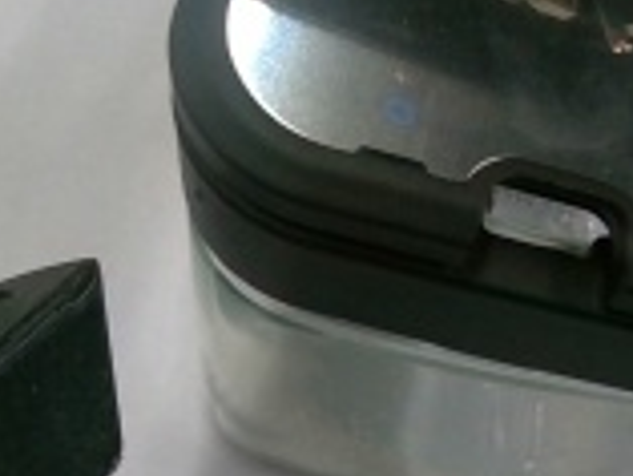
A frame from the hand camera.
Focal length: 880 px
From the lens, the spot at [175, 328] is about 159 mm away.
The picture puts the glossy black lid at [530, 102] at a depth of 86 mm.
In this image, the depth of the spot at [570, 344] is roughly 81 mm.
